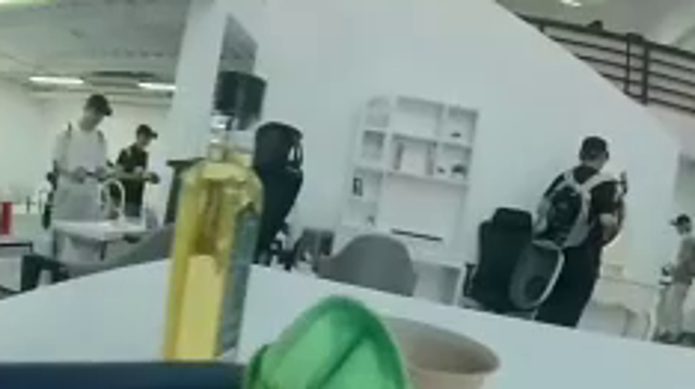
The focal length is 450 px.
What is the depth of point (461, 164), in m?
3.411
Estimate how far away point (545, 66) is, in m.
3.314
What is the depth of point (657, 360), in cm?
55.3
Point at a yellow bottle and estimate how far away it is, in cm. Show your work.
Pixel: (218, 215)
Opposite edges: (176, 212), (256, 220)
Span in pixels = √((256 - 176)² + (220 - 212)²) = 80 px
Physical span ≈ 5.0 cm
Depth = focal length × physical span / span in pixels = 450 × 5.0 / 80 = 28.1 cm
